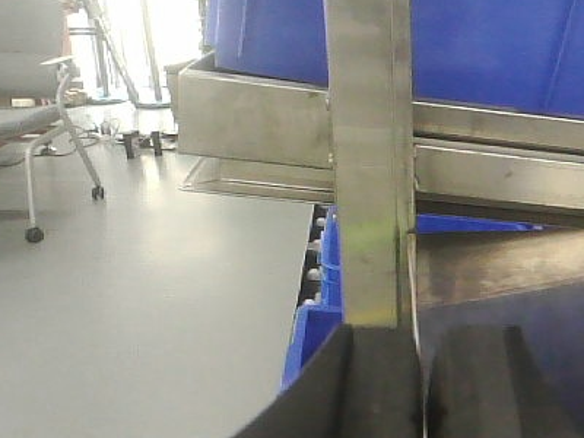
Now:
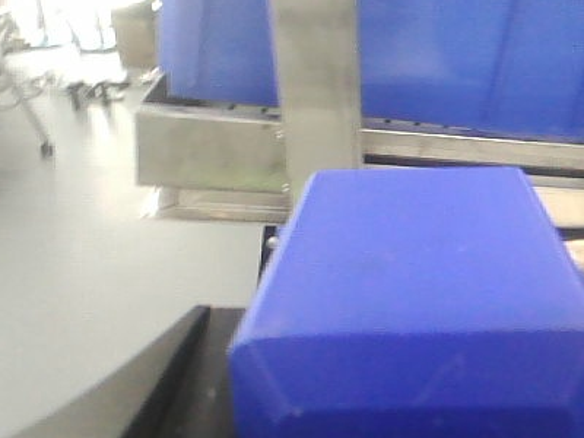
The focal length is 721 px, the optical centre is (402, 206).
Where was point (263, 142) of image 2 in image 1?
[309, 110]
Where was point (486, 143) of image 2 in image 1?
[545, 122]
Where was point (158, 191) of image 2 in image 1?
[200, 163]
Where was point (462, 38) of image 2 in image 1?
[518, 18]
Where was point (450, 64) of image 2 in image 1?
[505, 46]
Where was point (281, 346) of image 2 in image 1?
moved
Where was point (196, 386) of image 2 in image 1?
on the gripper
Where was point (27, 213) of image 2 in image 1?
[74, 250]
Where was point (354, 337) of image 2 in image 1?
out of view
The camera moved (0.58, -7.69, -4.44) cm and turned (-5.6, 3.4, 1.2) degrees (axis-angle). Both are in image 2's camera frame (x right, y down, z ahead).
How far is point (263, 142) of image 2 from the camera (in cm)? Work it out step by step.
Same point in image 1: (309, 110)
Lens distortion: small
Without the rotation = (309, 110) rotated by (5.6, -3.4, -1.2) degrees = (260, 38)
Shift in y = 38 - 142 = -104 px
Pixels from centre = 38 - 206 = -168 px
Depth = (focal length · move down - pixels from centre · move ahead) / shift = (721 · (-7.69) - (-168) · (-4.44)) / (-104) = (-5544.49 - 745.92) / (-104) = -6290.41 / (-104) = 60.5 cm
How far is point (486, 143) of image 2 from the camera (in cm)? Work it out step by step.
Same point in image 1: (545, 122)
Lens distortion: small
Without the rotation = (545, 122) rotated by (5.6, -3.4, -1.2) degrees = (500, 48)
Shift in y = 48 - 143 = -95 px
Pixels from centre = 48 - 206 = -158 px
Depth = (focal length · move down - pixels from centre · move ahead) / shift = (721 · (-7.69) - (-158) · (-4.44)) / (-95) = (-5544.49 - 701.52) / (-95) = -6246.01 / (-95) = 65.7 cm
